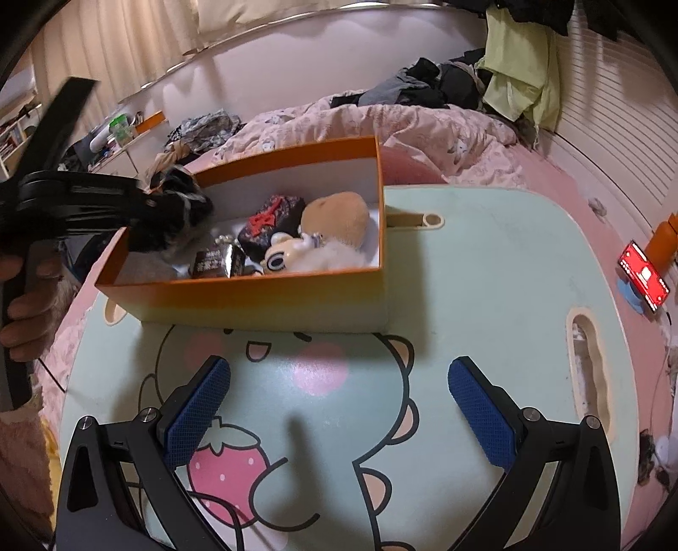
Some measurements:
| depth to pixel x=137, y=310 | 18.7 cm |
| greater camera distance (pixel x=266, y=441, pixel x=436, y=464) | pixel x=266, y=441 |
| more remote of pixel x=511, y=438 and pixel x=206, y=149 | pixel x=206, y=149 |
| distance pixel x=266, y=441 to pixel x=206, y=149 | 144.4 cm |
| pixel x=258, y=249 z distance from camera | 19.4 cm |
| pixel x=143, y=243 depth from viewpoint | 18.3 cm |
